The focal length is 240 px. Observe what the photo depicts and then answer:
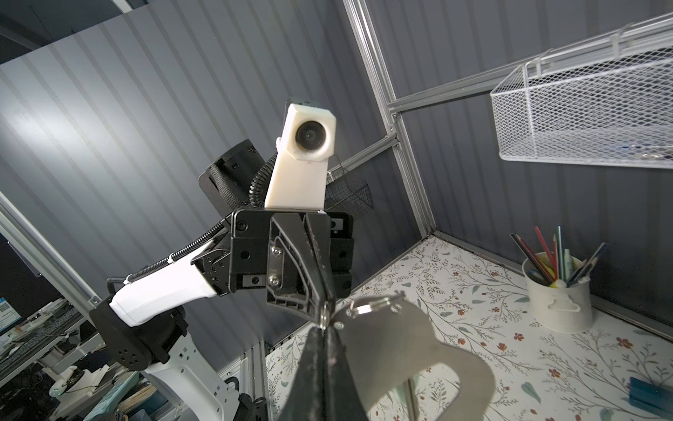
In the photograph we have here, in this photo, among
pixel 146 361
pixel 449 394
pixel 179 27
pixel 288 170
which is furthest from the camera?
pixel 179 27

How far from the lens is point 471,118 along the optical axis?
0.567m

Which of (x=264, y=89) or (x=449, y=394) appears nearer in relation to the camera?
(x=449, y=394)

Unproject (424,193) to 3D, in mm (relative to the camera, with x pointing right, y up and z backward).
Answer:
(371, 42, -873)

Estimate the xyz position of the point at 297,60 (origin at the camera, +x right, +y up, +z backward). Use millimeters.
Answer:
(-77, 394, -687)

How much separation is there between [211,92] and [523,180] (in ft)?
2.603

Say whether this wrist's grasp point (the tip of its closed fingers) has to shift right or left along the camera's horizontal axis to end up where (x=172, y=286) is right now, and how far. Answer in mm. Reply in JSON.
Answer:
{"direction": "left", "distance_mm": 199}

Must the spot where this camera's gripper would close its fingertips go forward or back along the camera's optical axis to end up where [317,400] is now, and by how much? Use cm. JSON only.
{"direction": "back", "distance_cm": 3.2}

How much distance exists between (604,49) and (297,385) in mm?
517

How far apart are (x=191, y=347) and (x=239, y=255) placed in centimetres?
37.2

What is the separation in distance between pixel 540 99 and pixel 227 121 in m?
0.665

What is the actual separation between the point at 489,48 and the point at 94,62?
2.849 ft

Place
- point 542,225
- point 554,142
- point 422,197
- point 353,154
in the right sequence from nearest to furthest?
point 554,142 → point 542,225 → point 353,154 → point 422,197

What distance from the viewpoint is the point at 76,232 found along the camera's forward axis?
0.604 meters

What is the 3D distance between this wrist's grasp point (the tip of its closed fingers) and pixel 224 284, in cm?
22.3

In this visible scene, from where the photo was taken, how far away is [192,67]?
614mm

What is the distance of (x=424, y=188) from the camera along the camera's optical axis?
868 millimetres

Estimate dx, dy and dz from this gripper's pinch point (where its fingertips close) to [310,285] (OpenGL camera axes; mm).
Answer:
(-7, 11, -31)

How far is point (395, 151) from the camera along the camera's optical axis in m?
0.834

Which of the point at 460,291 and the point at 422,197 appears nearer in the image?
the point at 460,291

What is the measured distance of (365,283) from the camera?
33.17 inches

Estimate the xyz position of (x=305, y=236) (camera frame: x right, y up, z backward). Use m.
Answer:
(-0.013, -0.020, -0.156)

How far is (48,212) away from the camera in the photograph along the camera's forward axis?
580 mm

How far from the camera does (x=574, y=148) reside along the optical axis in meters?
0.317

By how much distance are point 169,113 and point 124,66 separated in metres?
0.129

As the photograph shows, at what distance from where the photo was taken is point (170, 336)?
15.89 inches
